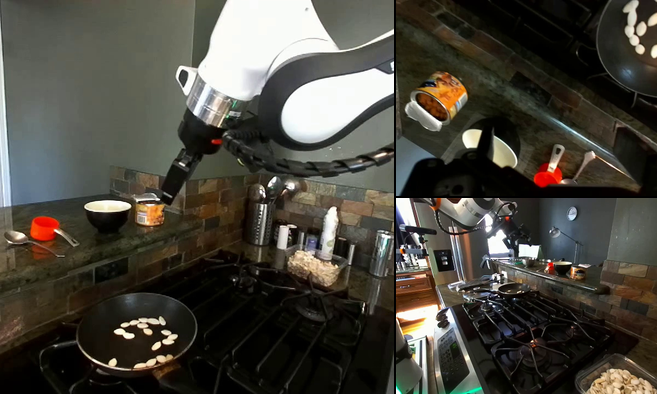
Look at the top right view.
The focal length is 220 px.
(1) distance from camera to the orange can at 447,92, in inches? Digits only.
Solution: 15.6
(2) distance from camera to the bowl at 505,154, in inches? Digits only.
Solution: 16.8
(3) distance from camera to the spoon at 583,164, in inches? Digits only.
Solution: 17.0
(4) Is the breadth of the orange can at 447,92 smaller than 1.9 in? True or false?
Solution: False.
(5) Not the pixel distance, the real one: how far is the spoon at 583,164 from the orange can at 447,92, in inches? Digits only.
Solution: 11.3
